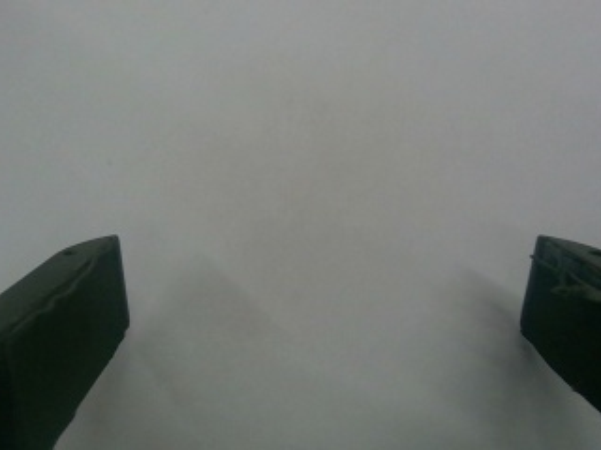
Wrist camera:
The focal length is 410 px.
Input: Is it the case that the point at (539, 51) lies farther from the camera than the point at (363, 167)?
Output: Yes.
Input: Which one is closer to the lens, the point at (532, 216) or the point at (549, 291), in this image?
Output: The point at (549, 291).
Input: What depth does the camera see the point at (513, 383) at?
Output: Roughly 10.0 cm.
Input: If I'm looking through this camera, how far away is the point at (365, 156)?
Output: Roughly 12.7 cm.
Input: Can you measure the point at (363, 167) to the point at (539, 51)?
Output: Roughly 8.1 cm.
